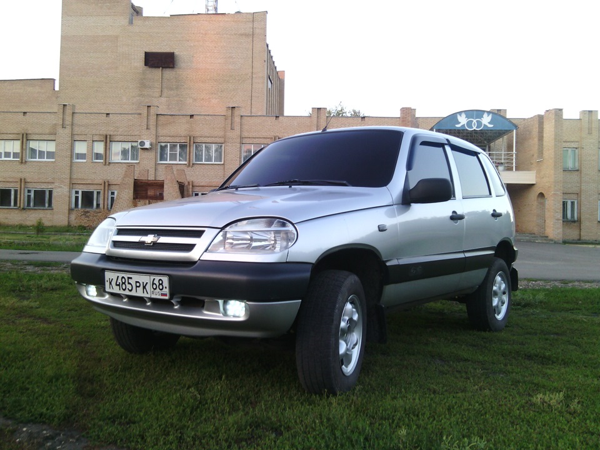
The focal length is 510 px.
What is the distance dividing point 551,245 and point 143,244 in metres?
29.8

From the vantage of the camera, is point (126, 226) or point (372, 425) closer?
point (372, 425)

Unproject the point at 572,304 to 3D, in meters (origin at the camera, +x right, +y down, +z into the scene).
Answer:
(3.64, 1.05, 6.75)

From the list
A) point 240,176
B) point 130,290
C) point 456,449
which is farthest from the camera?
point 240,176

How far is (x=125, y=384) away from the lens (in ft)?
10.6

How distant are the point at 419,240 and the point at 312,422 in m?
1.72

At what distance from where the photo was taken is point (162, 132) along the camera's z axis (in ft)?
125

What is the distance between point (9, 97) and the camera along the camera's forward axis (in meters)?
48.7

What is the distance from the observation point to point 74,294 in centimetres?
661

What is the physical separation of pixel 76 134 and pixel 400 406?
4079cm

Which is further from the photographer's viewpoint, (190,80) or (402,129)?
(190,80)

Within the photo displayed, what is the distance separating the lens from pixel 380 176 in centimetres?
380

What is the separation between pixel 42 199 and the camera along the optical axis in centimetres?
3878

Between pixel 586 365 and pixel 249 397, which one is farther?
pixel 586 365

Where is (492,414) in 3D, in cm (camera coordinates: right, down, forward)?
(107, 105, 281)

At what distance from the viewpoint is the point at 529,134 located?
39.3 meters

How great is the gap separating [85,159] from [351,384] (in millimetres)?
39857

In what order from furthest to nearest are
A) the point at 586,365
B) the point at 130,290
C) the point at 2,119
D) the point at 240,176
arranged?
the point at 2,119 > the point at 240,176 > the point at 586,365 > the point at 130,290

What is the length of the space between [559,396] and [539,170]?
126ft

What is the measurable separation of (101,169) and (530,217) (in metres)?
32.6

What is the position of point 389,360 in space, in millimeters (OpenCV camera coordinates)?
(690, 1048, 3920)

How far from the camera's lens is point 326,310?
2869 millimetres

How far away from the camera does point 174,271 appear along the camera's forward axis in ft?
9.21
